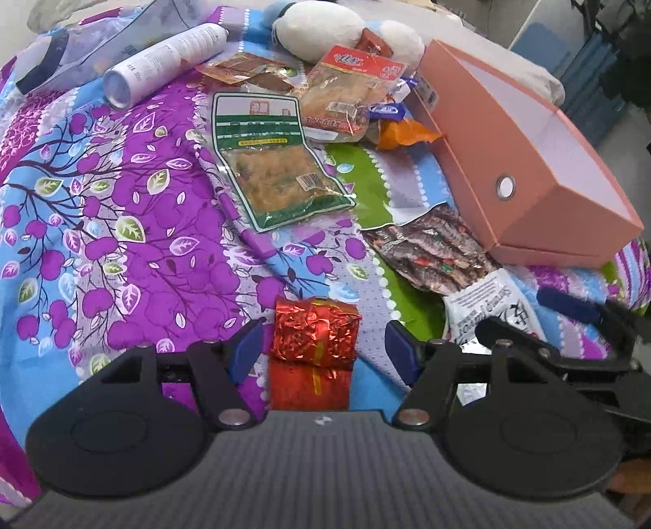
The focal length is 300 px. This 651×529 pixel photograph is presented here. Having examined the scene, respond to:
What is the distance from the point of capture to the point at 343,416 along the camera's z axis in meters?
0.061

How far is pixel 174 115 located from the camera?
24.8 cm

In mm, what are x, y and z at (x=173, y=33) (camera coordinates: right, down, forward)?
(-203, -297, 287)

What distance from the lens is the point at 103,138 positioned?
22.5 cm

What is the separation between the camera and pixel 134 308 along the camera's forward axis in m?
0.166

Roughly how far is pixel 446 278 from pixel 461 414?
18.6cm

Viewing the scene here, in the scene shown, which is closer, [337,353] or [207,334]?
[337,353]

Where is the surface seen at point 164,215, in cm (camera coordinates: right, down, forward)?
(-12.0, -3.1, 20.5)

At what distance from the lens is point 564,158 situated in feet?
1.434

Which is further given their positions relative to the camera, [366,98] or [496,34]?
[496,34]

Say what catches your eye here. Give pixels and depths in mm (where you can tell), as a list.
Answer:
- green-bordered packet (272,162): 253 mm
- open pink box (529,162): 215 mm
- bedspread (121,224): 197 mm
- red foil packet (315,333): 147 mm
- white spray can (162,61): 267 mm
- clear plastic pouch (101,44)

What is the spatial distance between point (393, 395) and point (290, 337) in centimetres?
8.8

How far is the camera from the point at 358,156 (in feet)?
1.027

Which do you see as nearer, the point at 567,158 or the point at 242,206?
the point at 242,206

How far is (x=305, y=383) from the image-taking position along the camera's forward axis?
0.141m

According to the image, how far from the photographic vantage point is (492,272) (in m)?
0.245

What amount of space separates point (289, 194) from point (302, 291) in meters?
0.083
